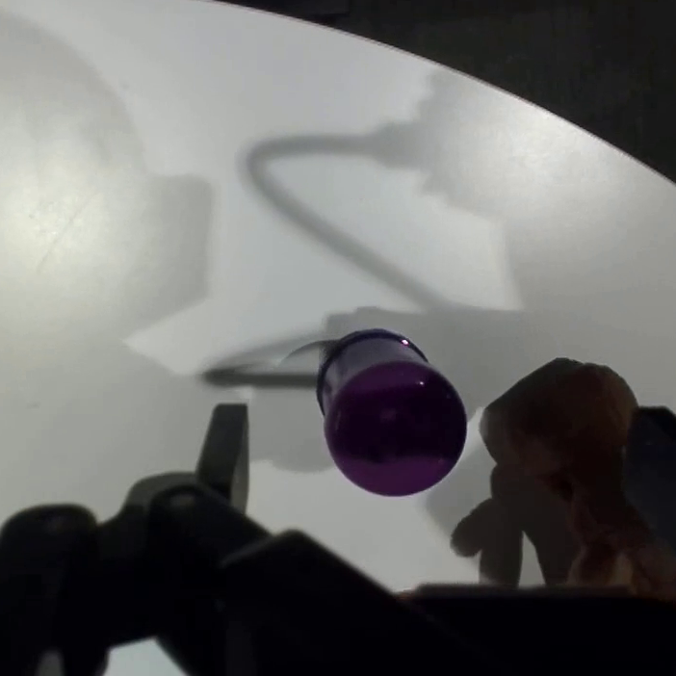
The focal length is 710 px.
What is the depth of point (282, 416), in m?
0.28
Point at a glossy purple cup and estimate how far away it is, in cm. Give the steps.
Pixel: (391, 403)
Endpoints: (333, 460), (435, 369)
Apparent size = sqrt((435 - 333)^2 + (460 - 369)^2) = 137 px
Actual size ≈ 4.2 cm
Depth = focal length * actual size / apparent size = 710 * 4.2 / 137 = 21.8 cm
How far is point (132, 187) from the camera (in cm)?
25.8
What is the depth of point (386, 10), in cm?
95.2
